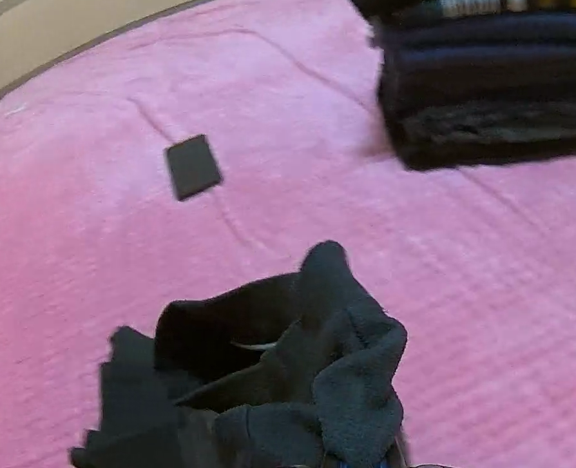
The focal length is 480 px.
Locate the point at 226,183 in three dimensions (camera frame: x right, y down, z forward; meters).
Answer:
(-0.093, -0.077, 0.714)

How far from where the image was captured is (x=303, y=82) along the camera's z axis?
0.897 meters

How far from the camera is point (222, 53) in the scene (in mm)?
1121

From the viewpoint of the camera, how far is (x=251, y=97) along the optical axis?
900mm

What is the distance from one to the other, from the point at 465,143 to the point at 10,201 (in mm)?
870

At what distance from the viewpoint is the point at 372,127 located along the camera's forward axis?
2.428 ft

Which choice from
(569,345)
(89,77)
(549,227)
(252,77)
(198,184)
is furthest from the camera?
(89,77)

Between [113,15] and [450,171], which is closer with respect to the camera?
[450,171]

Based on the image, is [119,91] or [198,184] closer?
[198,184]

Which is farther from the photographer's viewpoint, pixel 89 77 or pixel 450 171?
pixel 89 77

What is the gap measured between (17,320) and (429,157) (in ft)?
2.124

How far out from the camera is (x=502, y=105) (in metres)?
0.648

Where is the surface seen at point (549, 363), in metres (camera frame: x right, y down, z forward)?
(0.251, 0.118, 0.399)

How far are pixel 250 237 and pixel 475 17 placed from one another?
426 millimetres

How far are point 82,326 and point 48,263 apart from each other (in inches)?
6.99

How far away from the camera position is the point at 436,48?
612 millimetres

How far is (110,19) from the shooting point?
5.365 ft

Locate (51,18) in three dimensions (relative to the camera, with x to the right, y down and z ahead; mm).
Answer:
(-921, -860, 1544)

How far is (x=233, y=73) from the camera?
1003 millimetres

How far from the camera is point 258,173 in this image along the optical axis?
28.05 inches

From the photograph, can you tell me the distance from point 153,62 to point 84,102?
0.207 metres

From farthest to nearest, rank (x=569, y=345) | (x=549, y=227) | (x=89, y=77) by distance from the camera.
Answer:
(x=89, y=77) → (x=549, y=227) → (x=569, y=345)

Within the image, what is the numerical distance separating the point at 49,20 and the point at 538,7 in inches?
66.07
